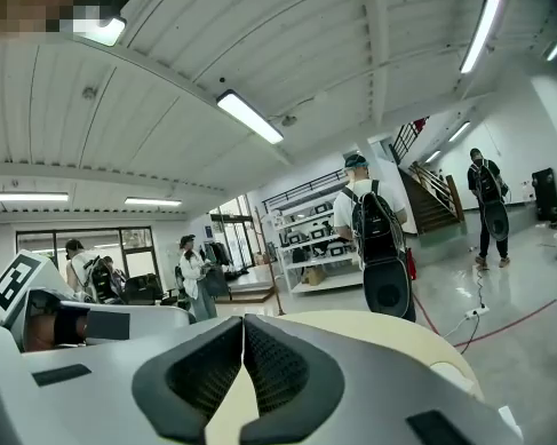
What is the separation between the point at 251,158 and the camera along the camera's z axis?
318.3 centimetres

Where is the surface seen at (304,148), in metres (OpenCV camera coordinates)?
(0.563, -1.513, 3.427)

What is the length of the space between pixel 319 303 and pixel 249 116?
277.7cm

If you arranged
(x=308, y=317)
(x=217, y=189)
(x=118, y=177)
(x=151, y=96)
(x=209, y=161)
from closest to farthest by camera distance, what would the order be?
1. (x=308, y=317)
2. (x=151, y=96)
3. (x=118, y=177)
4. (x=209, y=161)
5. (x=217, y=189)

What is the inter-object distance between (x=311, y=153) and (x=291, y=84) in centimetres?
173.9

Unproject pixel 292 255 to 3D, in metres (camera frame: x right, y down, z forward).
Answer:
(0.278, 0.652, 3.396)

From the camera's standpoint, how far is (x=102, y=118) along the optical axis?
1103mm

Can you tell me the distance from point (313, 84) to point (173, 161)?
234.0 centimetres

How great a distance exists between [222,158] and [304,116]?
153.1cm

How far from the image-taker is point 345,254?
2877mm

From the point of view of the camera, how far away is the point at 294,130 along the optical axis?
2755 millimetres

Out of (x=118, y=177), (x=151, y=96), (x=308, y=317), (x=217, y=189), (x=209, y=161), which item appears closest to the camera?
(x=308, y=317)

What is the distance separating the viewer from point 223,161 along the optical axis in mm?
2953

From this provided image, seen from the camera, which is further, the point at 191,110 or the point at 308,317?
the point at 191,110

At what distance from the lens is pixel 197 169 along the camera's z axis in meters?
2.887

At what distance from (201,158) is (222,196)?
162.2 centimetres

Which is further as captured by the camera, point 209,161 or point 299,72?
point 209,161

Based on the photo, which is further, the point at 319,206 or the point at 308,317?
the point at 319,206

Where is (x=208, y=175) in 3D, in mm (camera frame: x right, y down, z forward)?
(-1384, -964, 3231)

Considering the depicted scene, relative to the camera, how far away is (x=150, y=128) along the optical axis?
1.594m

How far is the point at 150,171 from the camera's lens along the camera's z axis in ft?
7.661

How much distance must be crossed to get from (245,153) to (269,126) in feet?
3.594

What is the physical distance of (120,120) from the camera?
127.1 centimetres
